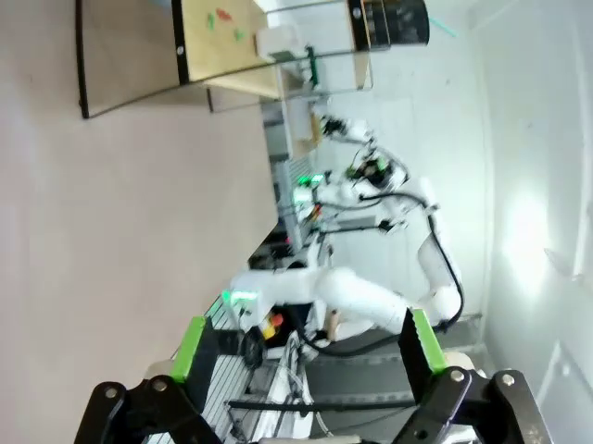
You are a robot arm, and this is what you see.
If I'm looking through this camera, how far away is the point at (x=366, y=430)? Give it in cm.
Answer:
Estimated at 257.9 cm.
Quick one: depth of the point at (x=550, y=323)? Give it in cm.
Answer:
The camera is 195.9 cm from the point at (x=550, y=323).
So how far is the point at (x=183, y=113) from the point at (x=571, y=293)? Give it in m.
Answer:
It comes to 2.453 m.
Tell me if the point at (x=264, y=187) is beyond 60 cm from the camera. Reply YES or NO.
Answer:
YES
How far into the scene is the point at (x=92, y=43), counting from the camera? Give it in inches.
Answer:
Close to 13.3 in.
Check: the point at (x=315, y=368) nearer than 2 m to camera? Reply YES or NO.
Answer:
NO
